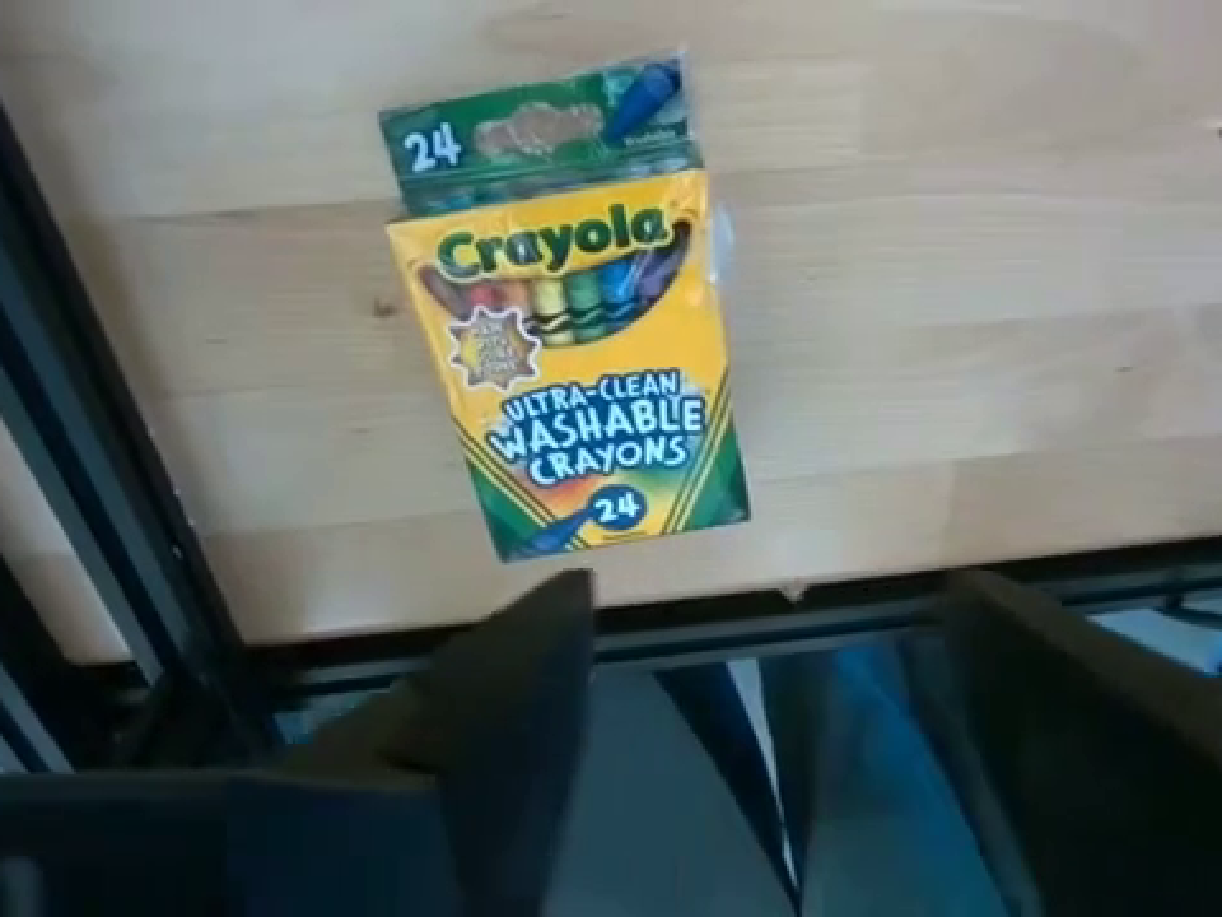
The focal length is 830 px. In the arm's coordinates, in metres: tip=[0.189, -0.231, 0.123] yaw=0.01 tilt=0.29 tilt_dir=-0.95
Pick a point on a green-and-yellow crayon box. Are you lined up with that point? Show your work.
Green-and-yellow crayon box: at (571, 312)
Going straight down, the gripper lands at: (652, 315)
Error right in the picture ≈ -0.018 m
Error up in the picture ≈ 0.002 m
Picture right, in the arm's axes = (cos(yaw), sin(yaw)) = (cos(0.01), sin(0.01)) = (1.000, 0.010)
Picture up, in the arm's axes = (-sin(yaw), cos(yaw)) = (-0.010, 1.000)
Move = error right · picture right + error up · picture up = -0.018 · (1.000, 0.010) + 0.002 · (-0.010, 1.000) = (-0.018, 0.002) m
Goal = tip + move = (0.189, -0.231) + (-0.018, 0.002) = (0.171, -0.229) m
Length of the move = √((-0.018)² + 0.002²) = 0.018 m
Lined up (within 0.02 m)? 0.018 < 0.02, so yes
